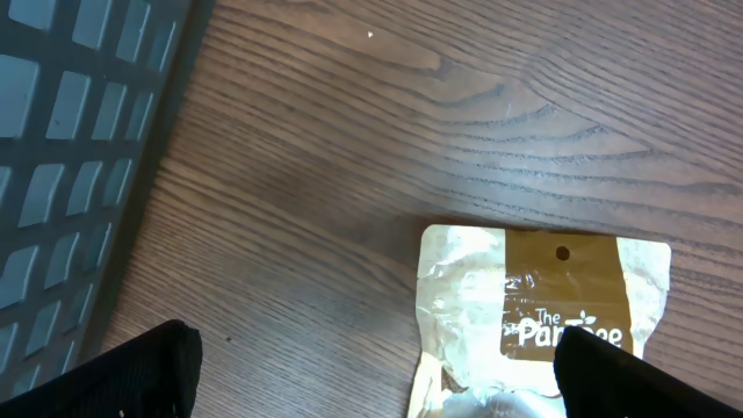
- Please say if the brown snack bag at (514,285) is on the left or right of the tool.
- Right.
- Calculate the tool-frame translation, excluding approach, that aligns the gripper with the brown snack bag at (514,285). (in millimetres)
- 73 millimetres right and 46 millimetres down.
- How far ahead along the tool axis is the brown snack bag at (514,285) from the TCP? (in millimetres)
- Approx. 84 millimetres.
